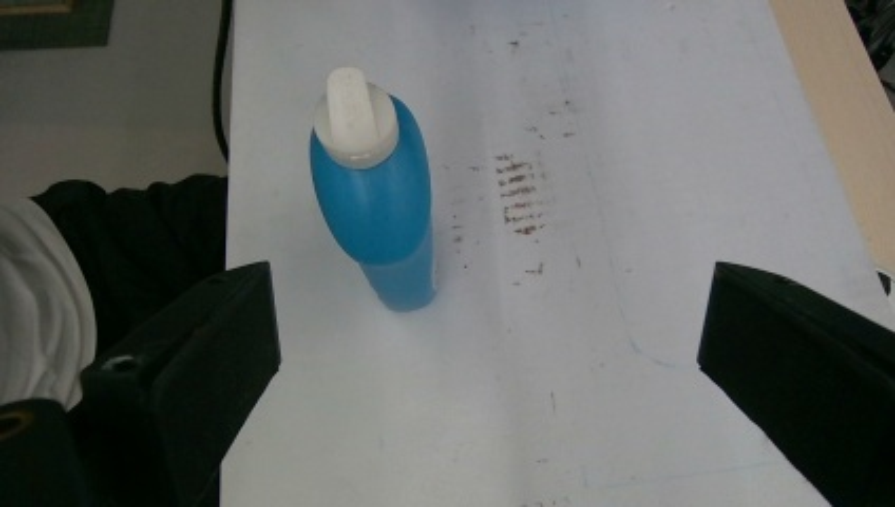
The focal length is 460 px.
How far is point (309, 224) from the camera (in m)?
0.37
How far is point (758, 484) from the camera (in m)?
0.31
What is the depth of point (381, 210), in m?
0.20
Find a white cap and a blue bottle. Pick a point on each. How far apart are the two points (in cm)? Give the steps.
White cap: pixel (355, 121), depth ≈ 17.3 cm
Blue bottle: pixel (368, 148), depth ≈ 17.9 cm
Difference in the image plane ≈ 1.0 cm
Depth difference = 17.9 − 17.3 = 0.6 cm
Distance = √(difference in the image plane² + depth difference²) = √(1.0² + 0.6²) = 1.2 cm
